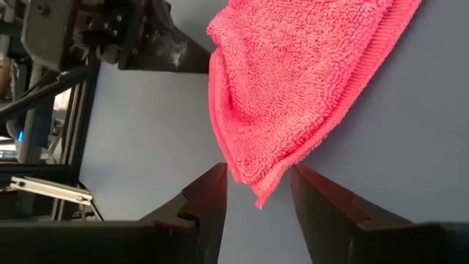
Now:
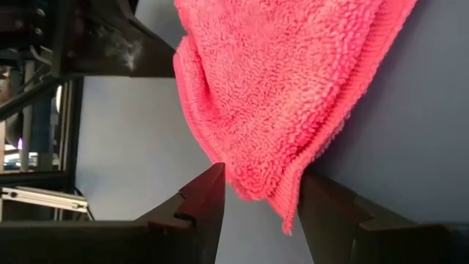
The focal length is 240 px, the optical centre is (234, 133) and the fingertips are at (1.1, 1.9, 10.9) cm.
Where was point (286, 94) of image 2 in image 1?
[288, 116]
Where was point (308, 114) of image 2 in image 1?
[299, 131]
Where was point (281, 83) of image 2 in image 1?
[285, 109]
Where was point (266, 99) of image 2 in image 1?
[272, 119]
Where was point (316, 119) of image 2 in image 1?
[303, 135]
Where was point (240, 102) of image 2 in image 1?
[252, 118]
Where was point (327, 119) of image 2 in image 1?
[311, 137]
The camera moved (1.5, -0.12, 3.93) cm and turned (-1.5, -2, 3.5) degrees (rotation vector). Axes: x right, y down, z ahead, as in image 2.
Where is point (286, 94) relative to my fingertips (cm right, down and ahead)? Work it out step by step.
In image 1: (288, 116)
Lens distortion: small, but the parallax is too slight for a reliable depth
Estimated depth: about 10.1 cm
Right of the camera = (x - centre x) * depth / focal length = (286 - 234) * 10.1 / 240 = 2.2 cm
Down from the camera = (y - centre y) * depth / focal length = (94 - 133) * 10.1 / 240 = -1.6 cm
Offset = (right, down, depth) - fingertips = (2.2, -1.6, 10.1) - (1.1, 1.9, 10.9) = (1.1, -3.5, -0.8) cm
If I closed now, would that point be between the fingertips? no
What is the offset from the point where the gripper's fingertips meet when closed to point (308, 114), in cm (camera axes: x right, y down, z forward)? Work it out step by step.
In image 1: (299, 131)
Lens distortion: small
With the camera's turn undone = (299, 131) rotated by (1.5, 2, -3.5) degrees = (308, 120)
Disparity in y = 120 - 114 = 6 px, too small to triangulate
Estimated depth: about 9.1 cm
Right of the camera = (x - centre x) * depth / focal length = (308 - 234) * 9.1 / 240 = 2.8 cm
Down from the camera = (y - centre y) * depth / focal length = (114 - 133) * 9.1 / 240 = -0.7 cm
Offset = (right, down, depth) - fingertips = (2.8, -0.7, 9.1) - (1.1, 1.9, 10.9) = (1.7, -2.6, -1.8) cm
If I closed now, would that point be between the fingertips? no
